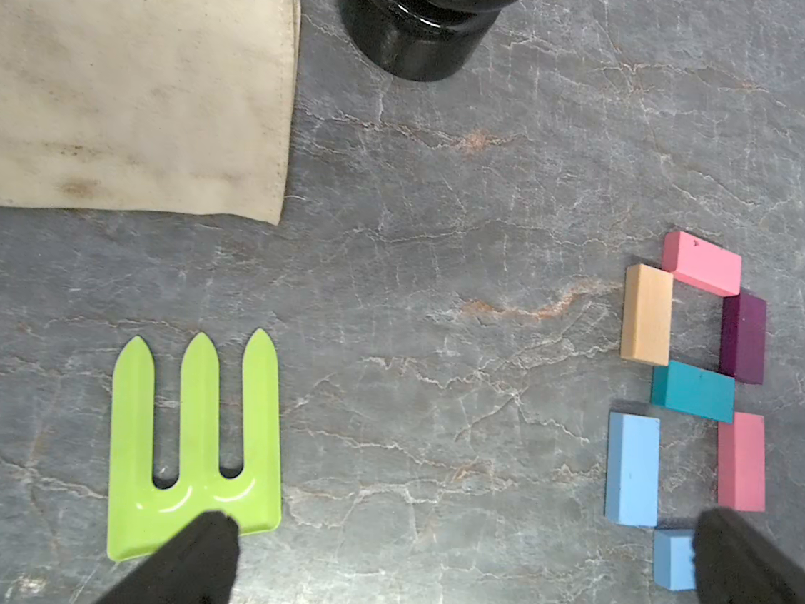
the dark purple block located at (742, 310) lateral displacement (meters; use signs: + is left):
-0.212
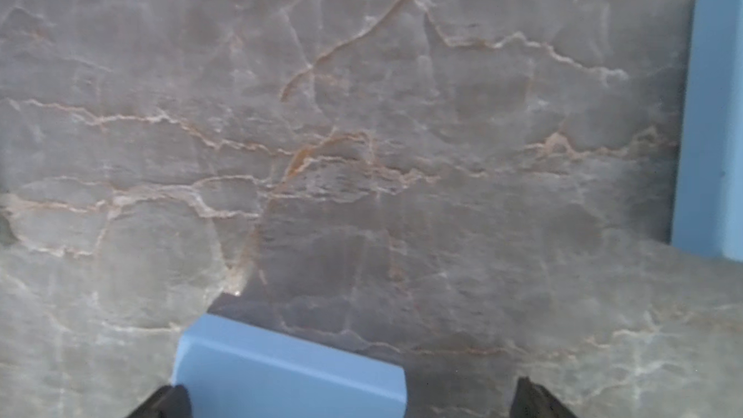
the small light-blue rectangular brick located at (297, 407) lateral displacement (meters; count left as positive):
0.013
